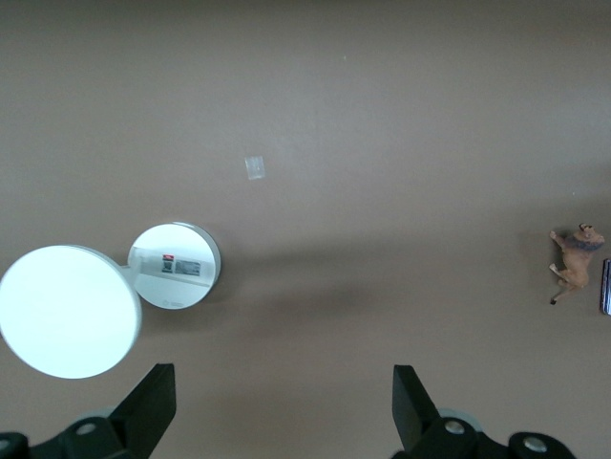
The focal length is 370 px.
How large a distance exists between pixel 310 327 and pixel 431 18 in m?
0.47

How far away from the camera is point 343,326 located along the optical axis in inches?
21.70

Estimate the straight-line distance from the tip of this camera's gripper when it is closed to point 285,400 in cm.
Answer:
44.1

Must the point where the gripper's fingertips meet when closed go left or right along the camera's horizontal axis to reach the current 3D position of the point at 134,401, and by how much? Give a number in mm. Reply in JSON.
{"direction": "left", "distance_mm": 47}

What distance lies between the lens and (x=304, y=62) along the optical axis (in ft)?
1.65

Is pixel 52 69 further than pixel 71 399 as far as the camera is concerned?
No

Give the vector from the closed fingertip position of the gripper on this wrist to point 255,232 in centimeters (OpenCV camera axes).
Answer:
(-6.5, -6.3, 36.5)

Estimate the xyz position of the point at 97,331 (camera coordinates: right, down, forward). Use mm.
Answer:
(-179, 83, 312)

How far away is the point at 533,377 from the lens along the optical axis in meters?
0.57

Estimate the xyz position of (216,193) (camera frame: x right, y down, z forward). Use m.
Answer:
(-0.130, -0.056, 0.520)

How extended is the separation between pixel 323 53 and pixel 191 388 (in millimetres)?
520

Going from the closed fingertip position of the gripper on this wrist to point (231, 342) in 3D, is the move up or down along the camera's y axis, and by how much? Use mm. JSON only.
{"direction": "down", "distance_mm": 99}

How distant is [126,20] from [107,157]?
0.18 m

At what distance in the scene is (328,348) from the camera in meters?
0.55

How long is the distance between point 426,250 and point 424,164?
12.3 centimetres

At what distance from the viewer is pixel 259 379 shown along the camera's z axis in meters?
0.56

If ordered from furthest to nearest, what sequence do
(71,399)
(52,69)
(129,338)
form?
(71,399)
(52,69)
(129,338)

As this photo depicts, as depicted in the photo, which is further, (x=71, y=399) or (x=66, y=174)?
(x=71, y=399)

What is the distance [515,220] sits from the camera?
0.54 meters

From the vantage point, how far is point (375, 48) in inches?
19.87

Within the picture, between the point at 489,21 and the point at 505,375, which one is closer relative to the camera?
the point at 489,21

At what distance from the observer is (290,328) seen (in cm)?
54.8

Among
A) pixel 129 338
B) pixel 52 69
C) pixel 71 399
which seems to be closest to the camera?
pixel 129 338

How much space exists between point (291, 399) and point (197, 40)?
53.0 cm

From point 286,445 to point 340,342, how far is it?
0.18m

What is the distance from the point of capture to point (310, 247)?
0.54m

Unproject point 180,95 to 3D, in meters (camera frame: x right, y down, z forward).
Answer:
(-0.174, -0.188, 0.501)
